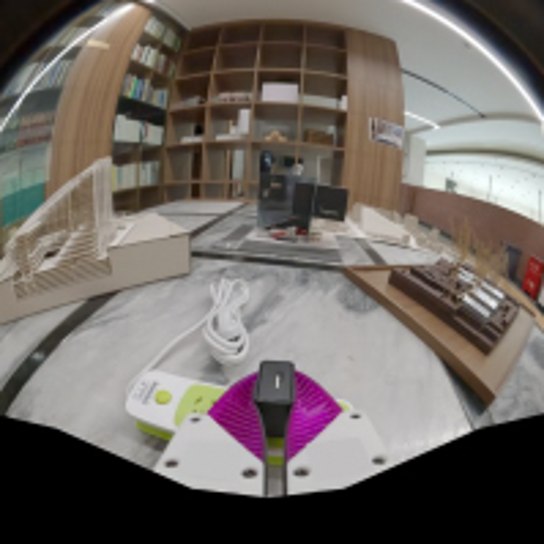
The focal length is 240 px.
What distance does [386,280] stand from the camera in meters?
0.52

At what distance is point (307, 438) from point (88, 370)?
0.27 meters

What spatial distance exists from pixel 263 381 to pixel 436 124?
26.422 feet

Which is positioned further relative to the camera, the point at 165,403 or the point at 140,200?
the point at 140,200

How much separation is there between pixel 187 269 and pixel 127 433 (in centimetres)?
35.7

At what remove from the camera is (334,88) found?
2.55 m

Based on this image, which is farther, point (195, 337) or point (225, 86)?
point (225, 86)

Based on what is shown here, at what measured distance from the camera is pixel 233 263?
54.9cm

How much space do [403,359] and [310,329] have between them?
0.471ft

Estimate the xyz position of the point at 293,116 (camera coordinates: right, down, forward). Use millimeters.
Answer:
(299, -2092, 2698)

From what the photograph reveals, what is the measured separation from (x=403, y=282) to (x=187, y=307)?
1.398 feet

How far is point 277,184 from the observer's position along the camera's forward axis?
786mm

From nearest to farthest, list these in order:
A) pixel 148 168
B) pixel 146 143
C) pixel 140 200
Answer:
pixel 146 143 < pixel 148 168 < pixel 140 200

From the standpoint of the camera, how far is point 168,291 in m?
0.41

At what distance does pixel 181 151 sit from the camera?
293.7 cm

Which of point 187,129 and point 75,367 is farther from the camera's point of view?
point 187,129

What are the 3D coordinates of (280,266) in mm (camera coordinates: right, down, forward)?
(19, -13, 551)

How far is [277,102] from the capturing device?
230.8cm

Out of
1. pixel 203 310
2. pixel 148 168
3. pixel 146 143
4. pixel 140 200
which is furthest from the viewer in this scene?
pixel 140 200

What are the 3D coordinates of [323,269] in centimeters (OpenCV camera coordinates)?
(12.4, -0.7, 56.2)

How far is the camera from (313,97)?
3076 mm

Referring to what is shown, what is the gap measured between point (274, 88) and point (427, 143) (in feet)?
19.60

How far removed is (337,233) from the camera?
935 mm
